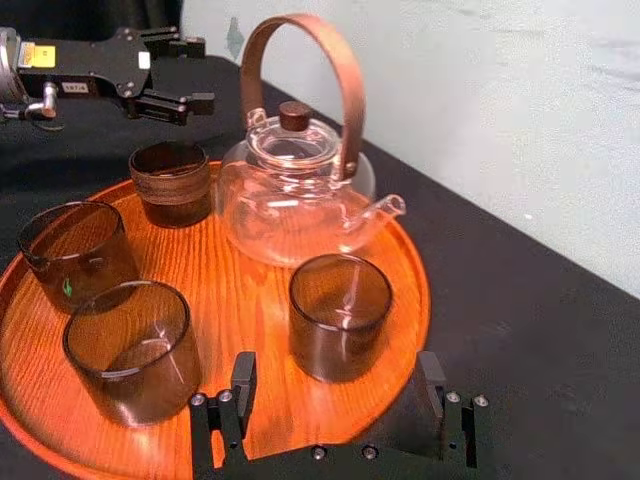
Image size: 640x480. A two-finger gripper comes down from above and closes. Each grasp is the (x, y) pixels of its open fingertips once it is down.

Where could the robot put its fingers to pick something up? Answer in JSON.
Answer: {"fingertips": [[273, 307], [402, 326]]}

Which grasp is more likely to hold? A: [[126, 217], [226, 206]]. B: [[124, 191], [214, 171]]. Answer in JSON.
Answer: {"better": "B", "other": "slips"}

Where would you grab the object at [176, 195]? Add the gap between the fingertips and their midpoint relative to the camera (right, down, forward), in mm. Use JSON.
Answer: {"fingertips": [[124, 192], [221, 179]], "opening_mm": 90, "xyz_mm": [-143, -58, 380]}

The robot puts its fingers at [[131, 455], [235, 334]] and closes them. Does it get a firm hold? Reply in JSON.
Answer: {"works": false, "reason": "slips"}

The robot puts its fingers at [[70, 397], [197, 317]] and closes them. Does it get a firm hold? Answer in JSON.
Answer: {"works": true}

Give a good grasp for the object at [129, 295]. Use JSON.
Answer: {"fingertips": [[59, 388], [210, 323]]}

